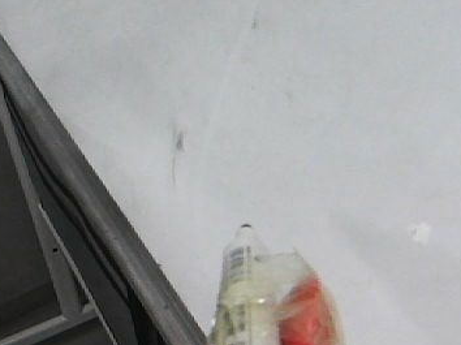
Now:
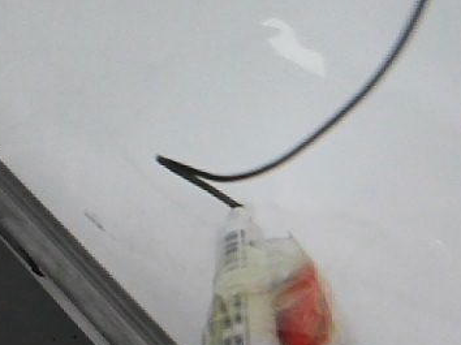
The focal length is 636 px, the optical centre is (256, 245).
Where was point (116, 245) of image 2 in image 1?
out of view
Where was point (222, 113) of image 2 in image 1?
[409, 330]
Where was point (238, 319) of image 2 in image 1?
moved
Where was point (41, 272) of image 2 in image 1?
out of view
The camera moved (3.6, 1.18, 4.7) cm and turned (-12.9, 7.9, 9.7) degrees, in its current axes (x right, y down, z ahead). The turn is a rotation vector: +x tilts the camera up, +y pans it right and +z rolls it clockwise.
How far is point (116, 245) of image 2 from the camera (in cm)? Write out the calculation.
Match in image 1: out of view, so can't triangulate
Estimated depth ≈ 23.7 cm
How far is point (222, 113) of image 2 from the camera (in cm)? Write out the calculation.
Match in image 1: (409, 330)
Lens distortion: small
Corrected for the turn = (409, 330) rotated by (12.9, -7.9, -9.7) degrees = (318, 167)
Disparity in x = 318 - 222 = 96 px
Pixels from centre = 318 - 256 = 62 px
Depth = (focal length * move right - pixels from centre * move ahead) / disparity = (636 * 3.6 - 62 * 4.7) / 96 = (2289.6 - 291.4) / 96 = 1998.2 / 96 = 20.8 cm
